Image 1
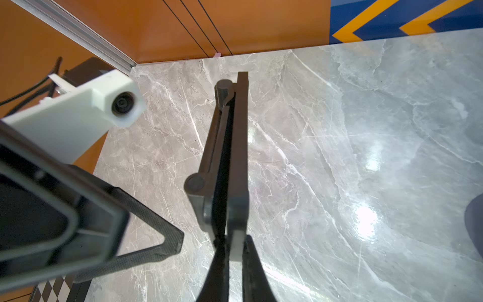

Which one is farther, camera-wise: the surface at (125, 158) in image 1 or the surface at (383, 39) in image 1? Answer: the surface at (125, 158) in image 1
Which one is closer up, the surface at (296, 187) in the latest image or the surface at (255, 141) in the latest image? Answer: the surface at (296, 187) in the latest image
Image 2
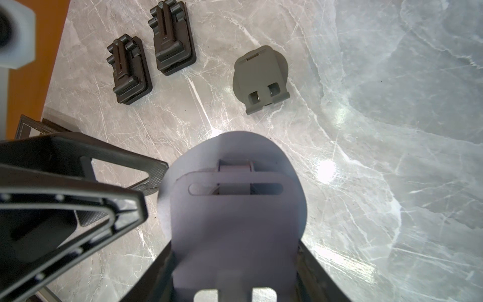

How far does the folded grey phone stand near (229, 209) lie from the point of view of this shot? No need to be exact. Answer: approximately 8 centimetres
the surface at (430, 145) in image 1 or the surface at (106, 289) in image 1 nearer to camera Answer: the surface at (430, 145) in image 1
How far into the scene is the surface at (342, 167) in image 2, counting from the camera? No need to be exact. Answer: approximately 22 centimetres
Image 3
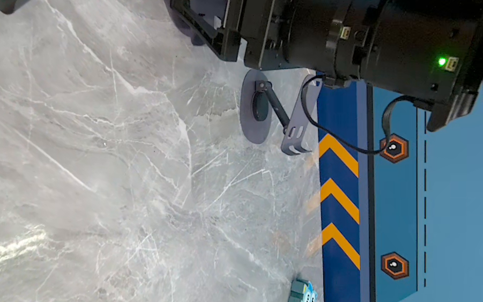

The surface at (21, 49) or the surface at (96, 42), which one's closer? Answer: the surface at (21, 49)
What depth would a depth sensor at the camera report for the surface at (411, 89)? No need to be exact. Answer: approximately 24 centimetres
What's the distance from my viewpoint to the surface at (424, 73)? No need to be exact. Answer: approximately 23 centimetres
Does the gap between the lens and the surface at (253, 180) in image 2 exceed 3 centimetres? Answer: yep
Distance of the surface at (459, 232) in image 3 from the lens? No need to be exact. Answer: approximately 64 centimetres
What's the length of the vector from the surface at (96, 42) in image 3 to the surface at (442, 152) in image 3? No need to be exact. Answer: approximately 57 centimetres
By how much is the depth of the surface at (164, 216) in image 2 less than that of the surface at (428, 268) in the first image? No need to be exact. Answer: 8 centimetres
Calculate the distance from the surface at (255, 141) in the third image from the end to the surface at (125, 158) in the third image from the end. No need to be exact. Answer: approximately 37 centimetres
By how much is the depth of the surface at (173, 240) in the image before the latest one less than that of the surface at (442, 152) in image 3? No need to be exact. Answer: 55 centimetres
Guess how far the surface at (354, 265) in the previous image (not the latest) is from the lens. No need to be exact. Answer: approximately 21 centimetres
